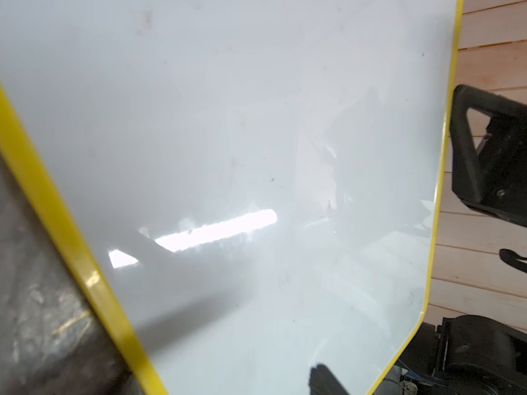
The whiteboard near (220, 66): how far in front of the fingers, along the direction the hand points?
0.033 m along the approach axis.
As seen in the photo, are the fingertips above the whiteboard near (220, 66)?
No.
